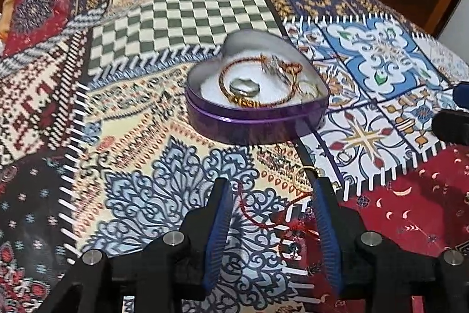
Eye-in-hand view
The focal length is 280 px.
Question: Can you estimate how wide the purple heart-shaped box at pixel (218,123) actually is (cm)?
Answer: About 9.9 cm.

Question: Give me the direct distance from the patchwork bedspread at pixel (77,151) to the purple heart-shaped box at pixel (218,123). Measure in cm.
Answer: About 11.6 cm.

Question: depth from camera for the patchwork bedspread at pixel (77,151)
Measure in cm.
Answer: About 17.2 cm.

